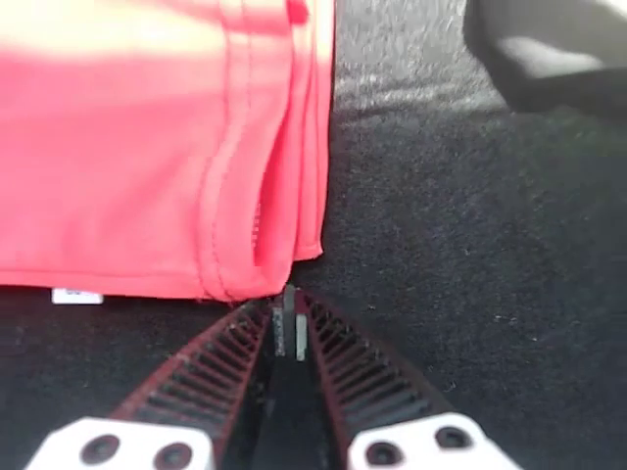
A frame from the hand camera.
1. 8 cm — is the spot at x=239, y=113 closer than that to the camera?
No
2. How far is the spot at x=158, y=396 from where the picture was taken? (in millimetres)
Approximately 86 mm
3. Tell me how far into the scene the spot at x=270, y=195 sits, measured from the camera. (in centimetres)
Approximately 14 cm
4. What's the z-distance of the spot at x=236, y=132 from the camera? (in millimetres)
Approximately 134 mm
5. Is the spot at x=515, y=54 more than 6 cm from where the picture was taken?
Yes
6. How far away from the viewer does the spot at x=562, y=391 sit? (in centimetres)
Approximately 17 cm
